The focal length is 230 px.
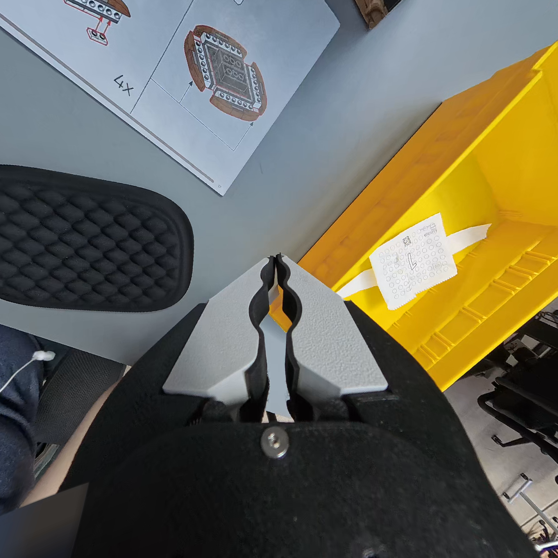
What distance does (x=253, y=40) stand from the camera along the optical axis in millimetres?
192

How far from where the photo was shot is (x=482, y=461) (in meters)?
2.332

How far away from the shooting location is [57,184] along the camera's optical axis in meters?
0.189

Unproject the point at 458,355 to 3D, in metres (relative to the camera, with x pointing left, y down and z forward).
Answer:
(-0.208, 0.088, 0.271)

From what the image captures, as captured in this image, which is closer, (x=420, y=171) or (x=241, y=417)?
(x=420, y=171)

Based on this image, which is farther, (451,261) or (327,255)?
(451,261)

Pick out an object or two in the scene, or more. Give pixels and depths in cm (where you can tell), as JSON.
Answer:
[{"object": "white paper parts bag", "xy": [413, 259], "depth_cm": 29.4}, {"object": "yellow bin", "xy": [452, 169]}]

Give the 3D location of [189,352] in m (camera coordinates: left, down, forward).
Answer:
(0.029, 0.023, 0.075)

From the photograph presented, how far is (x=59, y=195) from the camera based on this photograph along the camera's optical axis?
0.627 feet

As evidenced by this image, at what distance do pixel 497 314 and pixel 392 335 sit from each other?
0.391 feet

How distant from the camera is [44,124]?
18.7 cm

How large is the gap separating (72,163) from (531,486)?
4.975m

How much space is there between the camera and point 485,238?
1.045ft

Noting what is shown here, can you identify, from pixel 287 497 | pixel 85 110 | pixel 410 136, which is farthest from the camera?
pixel 410 136

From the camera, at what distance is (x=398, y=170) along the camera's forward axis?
0.225 m

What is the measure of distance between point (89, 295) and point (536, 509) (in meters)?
4.519

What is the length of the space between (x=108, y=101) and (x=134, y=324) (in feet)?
0.699

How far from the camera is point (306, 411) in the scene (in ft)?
0.869
